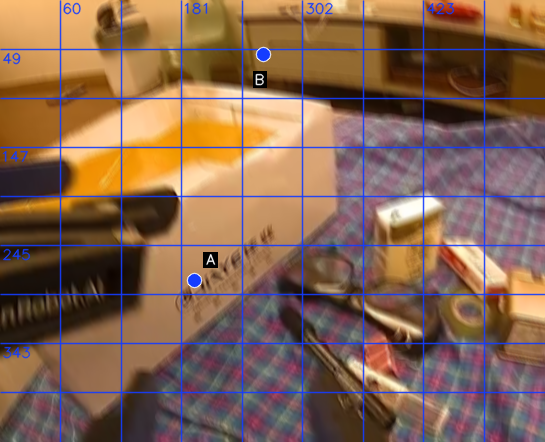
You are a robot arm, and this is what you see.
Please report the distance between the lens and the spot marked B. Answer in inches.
69.5 inches.
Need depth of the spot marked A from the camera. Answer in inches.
11.9 inches.
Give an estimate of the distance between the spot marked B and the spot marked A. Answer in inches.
65.4 inches.
